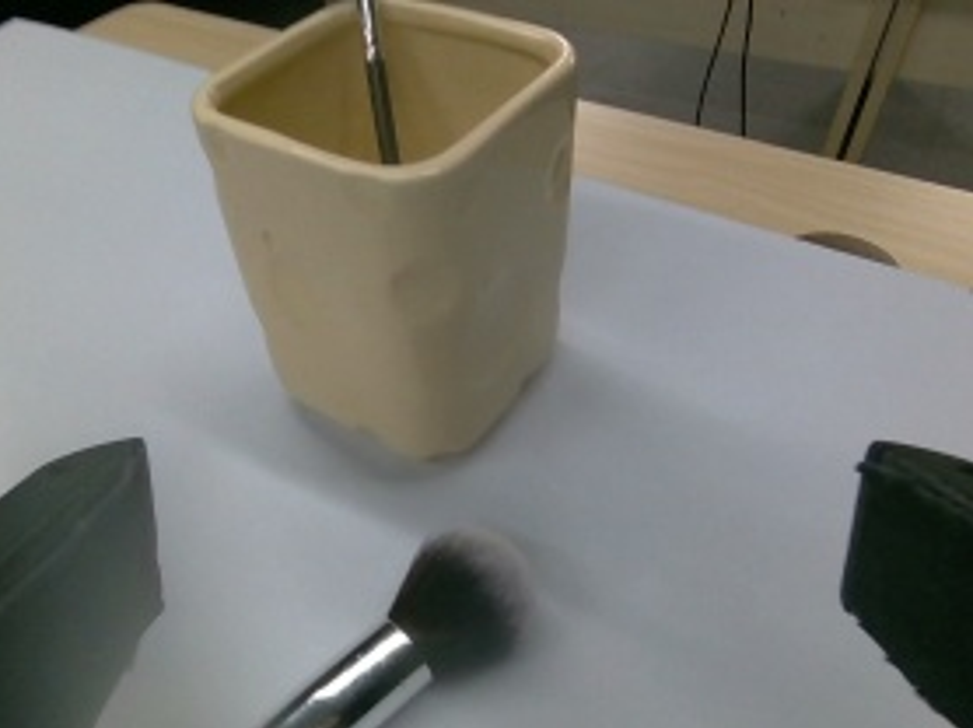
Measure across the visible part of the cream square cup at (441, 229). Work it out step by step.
True size ≈ 9.6 cm
Edge pixels: (229, 229), (565, 229)
Size in the image = 565 − 229 = 336 px
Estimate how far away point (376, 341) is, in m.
0.204
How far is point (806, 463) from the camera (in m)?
0.235
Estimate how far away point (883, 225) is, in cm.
34.4
